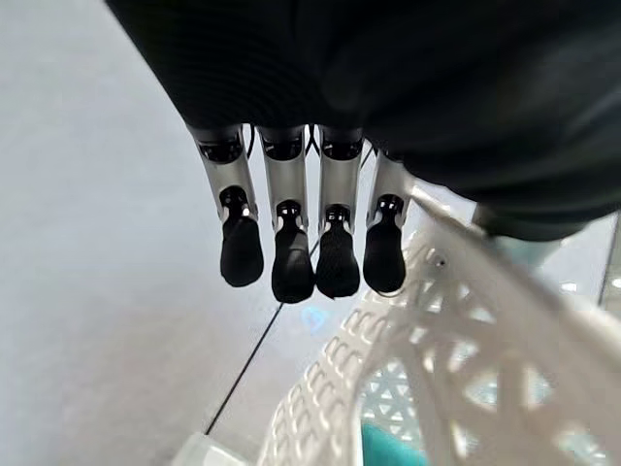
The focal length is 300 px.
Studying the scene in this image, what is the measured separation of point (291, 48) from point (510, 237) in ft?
0.29

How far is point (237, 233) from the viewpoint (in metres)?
0.12

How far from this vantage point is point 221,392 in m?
0.52

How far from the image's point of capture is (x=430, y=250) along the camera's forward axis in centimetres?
14.6

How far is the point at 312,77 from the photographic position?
0.198ft

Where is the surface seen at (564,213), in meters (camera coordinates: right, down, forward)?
(0.059, -0.009, 0.072)

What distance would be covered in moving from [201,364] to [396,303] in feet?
1.55

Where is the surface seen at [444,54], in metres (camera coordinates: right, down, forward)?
(0.020, -0.030, 0.047)

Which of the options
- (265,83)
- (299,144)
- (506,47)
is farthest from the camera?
(299,144)

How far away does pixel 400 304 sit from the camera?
0.497 ft

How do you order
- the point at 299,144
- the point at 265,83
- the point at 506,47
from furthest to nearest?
the point at 299,144, the point at 265,83, the point at 506,47

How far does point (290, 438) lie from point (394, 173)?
0.14 m

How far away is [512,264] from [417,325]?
58 millimetres

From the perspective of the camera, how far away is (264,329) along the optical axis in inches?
21.42

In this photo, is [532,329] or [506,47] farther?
[532,329]

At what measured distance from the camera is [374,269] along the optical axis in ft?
0.37

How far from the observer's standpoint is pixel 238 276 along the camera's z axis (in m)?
0.12

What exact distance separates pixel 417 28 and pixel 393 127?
0.78 inches

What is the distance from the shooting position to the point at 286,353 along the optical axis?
1.758 feet

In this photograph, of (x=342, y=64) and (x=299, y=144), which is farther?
(x=299, y=144)

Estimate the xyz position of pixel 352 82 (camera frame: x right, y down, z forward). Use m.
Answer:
(0.007, -0.031, 0.056)

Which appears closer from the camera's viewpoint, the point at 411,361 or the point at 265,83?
the point at 265,83

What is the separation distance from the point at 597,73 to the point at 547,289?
0.141 ft
